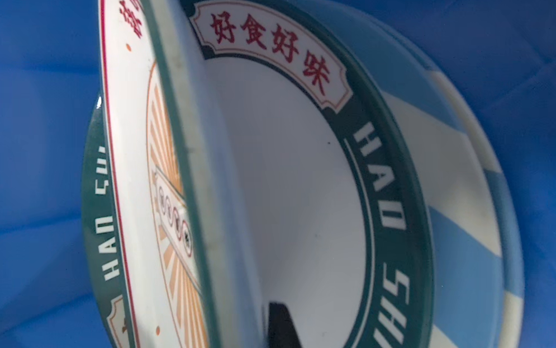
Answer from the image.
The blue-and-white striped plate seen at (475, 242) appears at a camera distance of 132 mm.
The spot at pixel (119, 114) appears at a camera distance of 172 mm.
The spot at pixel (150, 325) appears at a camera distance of 171 mm.
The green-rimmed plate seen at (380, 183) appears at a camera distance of 121 mm.
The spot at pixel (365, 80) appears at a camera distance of 117 mm.
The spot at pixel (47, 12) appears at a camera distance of 210 mm.
